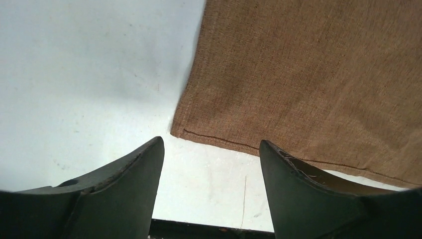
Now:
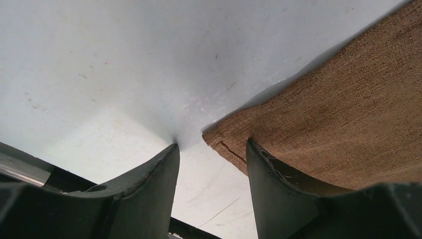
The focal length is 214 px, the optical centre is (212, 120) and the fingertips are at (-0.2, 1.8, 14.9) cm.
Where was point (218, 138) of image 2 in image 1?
[179, 128]
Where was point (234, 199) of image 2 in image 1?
[243, 179]
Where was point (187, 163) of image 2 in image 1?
[178, 161]
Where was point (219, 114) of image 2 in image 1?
[168, 111]
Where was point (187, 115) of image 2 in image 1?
[149, 123]
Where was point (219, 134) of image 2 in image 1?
[178, 125]
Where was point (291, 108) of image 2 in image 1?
[209, 78]
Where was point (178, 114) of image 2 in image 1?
[143, 126]
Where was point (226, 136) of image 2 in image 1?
[184, 124]
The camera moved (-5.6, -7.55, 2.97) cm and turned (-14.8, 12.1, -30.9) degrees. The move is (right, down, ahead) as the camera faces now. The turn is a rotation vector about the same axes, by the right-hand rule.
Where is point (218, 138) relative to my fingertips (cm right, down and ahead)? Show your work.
In image 1: (179, 128)
Lens distortion: small
With the camera's turn undone = (179, 128) rotated by (14.8, -12.1, 30.9) degrees = (147, 40)
Disparity in y = 40 − 138 = -98 px
Pixels from centre = 40 − 120 = -80 px
Depth = (focal length × move down − pixels from centre × move ahead) ÷ disparity = (214 × (-7.55) − (-80) × 2.97) ÷ (-98) = (-1615.7 − (-237.6)) ÷ (-98) = -1378.1 ÷ (-98) = 14.1 cm
Right of the camera = (x − centre x) × depth ÷ focal length = (218 − 212) × 14.1 ÷ 214 = 0.4 cm
Down from the camera = (y − centre y) × depth ÷ focal length = (138 − 120) × 14.1 ÷ 214 = 1.2 cm
From the fingertips = (right, down, depth) − fingertips = (0.4, 1.2, 14.1) − (-0.2, 1.8, 14.9) = (0.6, -0.6, -0.8) cm
Between the fingers? maybe
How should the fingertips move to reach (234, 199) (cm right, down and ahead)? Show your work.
In image 1: (243, 179)
Lens distortion: small
With the camera's turn undone = (243, 179) rotated by (14.8, -12.1, 30.9) degrees = (180, 120)
Disparity in y = 120 − 199 = -79 px
Pixels from centre = 120 − 120 = 0 px
Depth = (focal length × move down − pixels from centre × move ahead) ÷ disparity = (214 × (-7.55) − 0 × 2.97) ÷ (-79) = (-1615.7 − 0) ÷ (-79) = -1615.7 ÷ (-79) = 20.5 cm
Right of the camera = (x − centre x) × depth ÷ focal length = (234 − 212) × 20.5 ÷ 214 = 2.1 cm
Down from the camera = (y − centre y) × depth ÷ focal length = (199 − 120) × 20.5 ÷ 214 = 7.6 cm
From the fingertips = (right, down, depth) − fingertips = (2.1, 7.6, 20.5) − (-0.2, 1.8, 14.9) = (2.3, 5.8, 5.6) cm
Between the fingers? no
